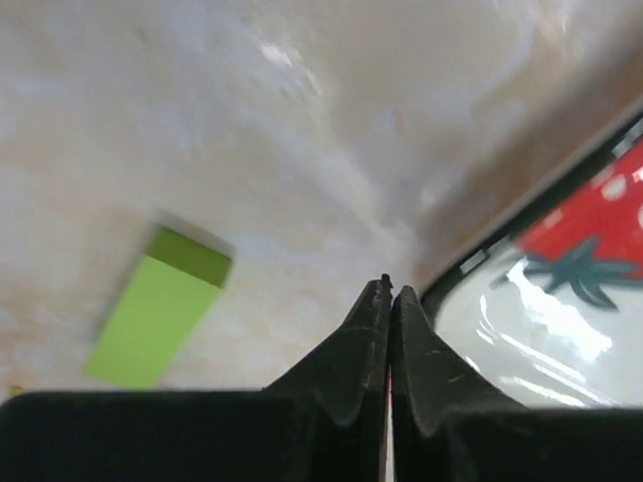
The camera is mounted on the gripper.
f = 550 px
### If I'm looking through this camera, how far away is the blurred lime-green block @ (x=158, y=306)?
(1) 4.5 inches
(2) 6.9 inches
2

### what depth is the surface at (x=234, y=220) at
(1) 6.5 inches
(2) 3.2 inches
1

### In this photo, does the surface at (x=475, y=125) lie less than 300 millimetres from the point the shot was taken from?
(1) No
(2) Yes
2

